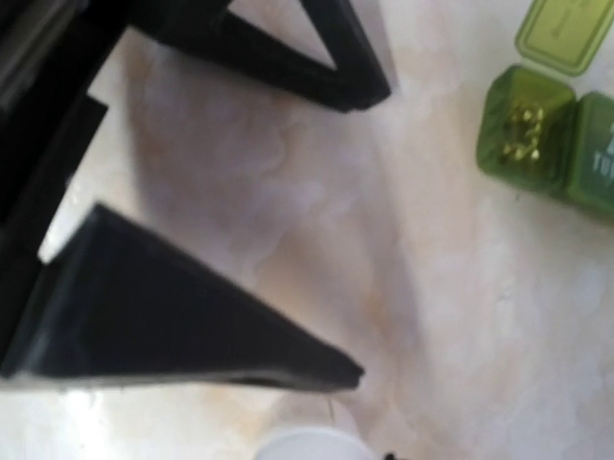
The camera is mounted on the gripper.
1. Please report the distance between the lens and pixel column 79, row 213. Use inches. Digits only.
6.3
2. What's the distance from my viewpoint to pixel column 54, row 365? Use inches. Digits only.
2.0
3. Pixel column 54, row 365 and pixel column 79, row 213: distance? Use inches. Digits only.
4.8
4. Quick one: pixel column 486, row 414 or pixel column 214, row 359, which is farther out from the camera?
pixel column 486, row 414
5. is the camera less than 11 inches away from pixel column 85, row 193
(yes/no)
yes
